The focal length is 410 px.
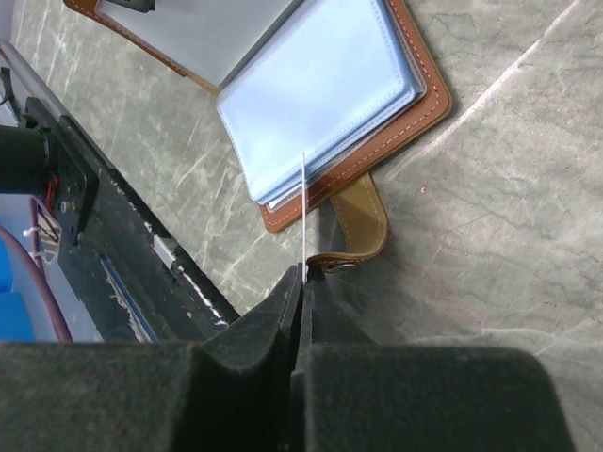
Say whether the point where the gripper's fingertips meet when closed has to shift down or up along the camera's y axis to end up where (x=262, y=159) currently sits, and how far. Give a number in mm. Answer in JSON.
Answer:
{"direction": "up", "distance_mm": 48}

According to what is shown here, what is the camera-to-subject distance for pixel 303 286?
0.121 meters

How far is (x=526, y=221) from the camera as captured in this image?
121mm

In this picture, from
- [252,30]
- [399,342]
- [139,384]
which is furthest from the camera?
[252,30]

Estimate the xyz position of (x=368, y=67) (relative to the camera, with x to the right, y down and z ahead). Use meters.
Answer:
(0.025, -0.058, 0.148)

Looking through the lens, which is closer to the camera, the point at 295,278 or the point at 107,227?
the point at 295,278

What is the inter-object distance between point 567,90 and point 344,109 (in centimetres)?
7.4

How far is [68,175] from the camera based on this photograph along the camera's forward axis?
37.2 centimetres

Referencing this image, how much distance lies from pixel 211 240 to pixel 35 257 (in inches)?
12.58

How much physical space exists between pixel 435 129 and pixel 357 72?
3.7cm

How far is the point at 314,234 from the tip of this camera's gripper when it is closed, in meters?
0.036

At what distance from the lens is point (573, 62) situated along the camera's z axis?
0.111 metres

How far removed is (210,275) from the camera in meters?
0.240

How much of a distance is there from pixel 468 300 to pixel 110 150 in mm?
301

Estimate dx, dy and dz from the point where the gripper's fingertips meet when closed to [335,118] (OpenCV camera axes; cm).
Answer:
(1.2, -6.0, 1.0)

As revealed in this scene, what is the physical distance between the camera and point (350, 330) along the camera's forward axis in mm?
86

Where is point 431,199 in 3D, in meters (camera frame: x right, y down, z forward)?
(0.046, -0.010, 0.143)

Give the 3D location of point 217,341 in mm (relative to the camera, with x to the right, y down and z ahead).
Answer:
(-16, 23, 81)

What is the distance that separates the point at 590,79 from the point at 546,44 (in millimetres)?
17

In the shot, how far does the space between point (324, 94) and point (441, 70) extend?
4.6 cm

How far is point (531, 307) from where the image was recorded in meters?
0.121

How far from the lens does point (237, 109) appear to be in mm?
200

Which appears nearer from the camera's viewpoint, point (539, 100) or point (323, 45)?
point (539, 100)

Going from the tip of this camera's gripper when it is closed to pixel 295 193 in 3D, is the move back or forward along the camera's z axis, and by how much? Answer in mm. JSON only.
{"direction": "forward", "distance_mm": 31}

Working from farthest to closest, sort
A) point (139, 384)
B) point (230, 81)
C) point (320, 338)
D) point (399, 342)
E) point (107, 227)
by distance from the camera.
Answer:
point (107, 227) > point (230, 81) > point (399, 342) > point (320, 338) > point (139, 384)

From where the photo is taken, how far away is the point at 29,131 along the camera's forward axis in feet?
1.273
